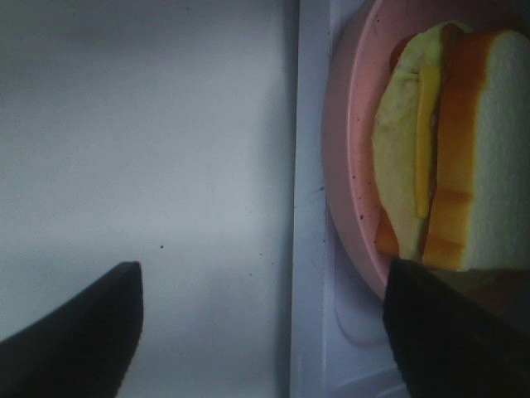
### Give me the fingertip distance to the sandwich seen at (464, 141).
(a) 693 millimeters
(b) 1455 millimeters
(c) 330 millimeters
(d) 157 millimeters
d

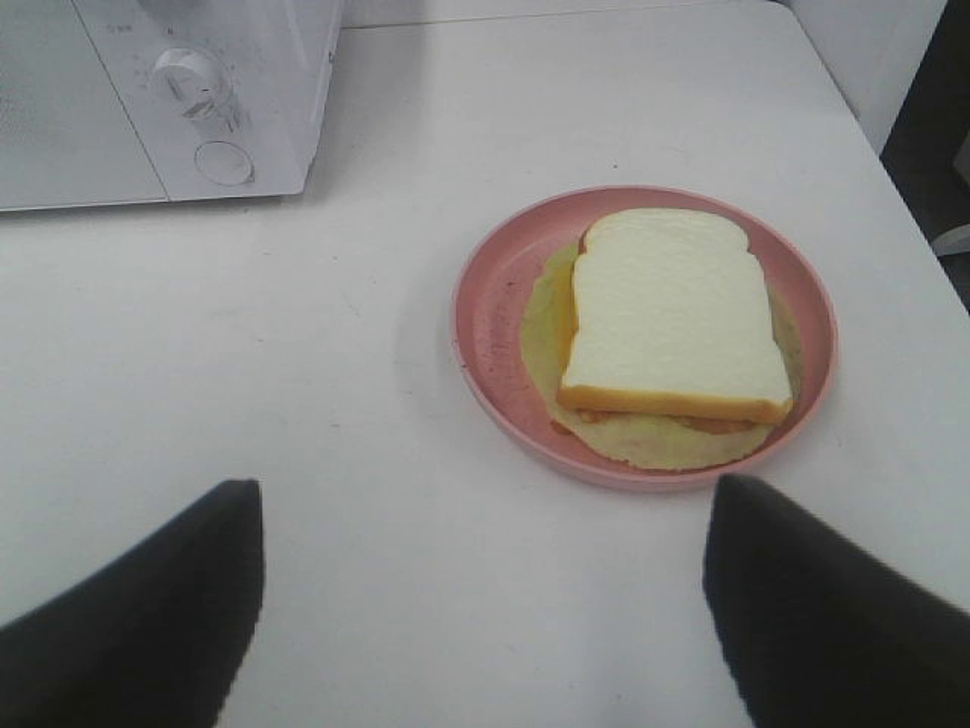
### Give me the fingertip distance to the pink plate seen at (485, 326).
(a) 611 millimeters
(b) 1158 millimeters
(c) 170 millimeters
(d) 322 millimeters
d

